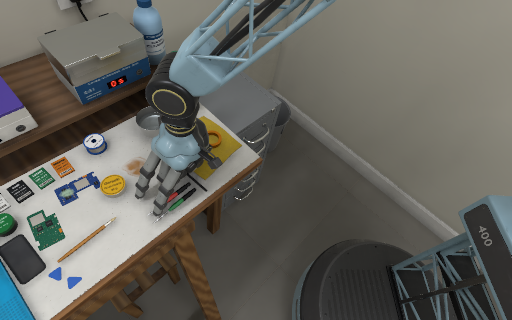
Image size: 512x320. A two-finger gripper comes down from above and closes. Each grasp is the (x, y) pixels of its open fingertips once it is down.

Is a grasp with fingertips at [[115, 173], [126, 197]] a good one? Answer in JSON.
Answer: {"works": true}

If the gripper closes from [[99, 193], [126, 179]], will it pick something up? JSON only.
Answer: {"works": true}

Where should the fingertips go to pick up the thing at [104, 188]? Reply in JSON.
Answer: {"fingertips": [[98, 195], [130, 180]]}

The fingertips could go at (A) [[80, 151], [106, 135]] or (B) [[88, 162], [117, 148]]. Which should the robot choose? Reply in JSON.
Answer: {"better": "A", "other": "slips"}

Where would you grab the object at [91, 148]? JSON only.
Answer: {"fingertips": [[81, 151], [110, 140]]}

